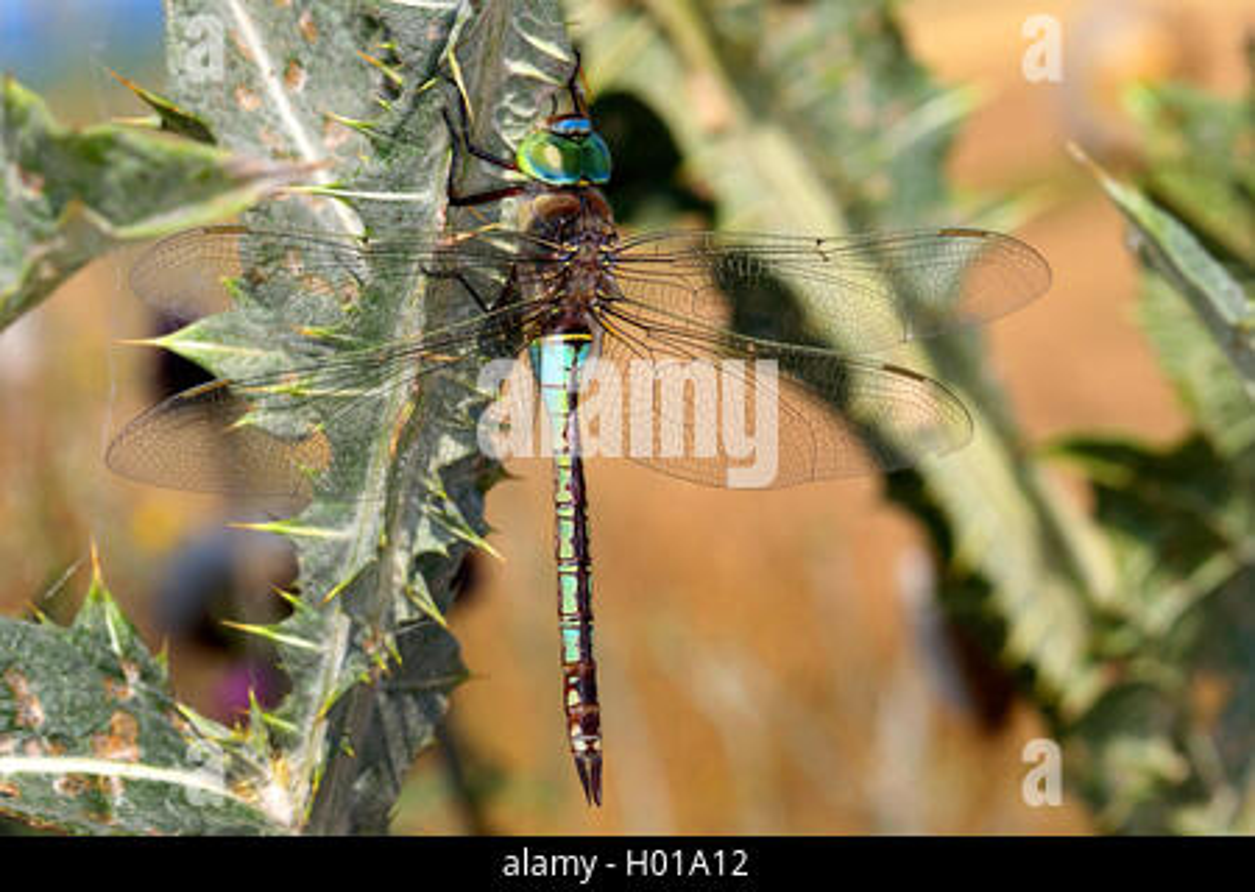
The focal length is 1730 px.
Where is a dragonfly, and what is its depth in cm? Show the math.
Location: (584, 333)
Edge pixels: (115, 441), (1044, 291)
Size in pixels = √((1044 - 115)² + (441 - 291)²) = 941 px
True size ≈ 9.8 cm
Depth = focal length · true size / size in pixels = 1730 · 9.8 / 941 = 18.0 cm
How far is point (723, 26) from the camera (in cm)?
21.6
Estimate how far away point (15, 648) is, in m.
0.140
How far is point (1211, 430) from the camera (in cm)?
21.3
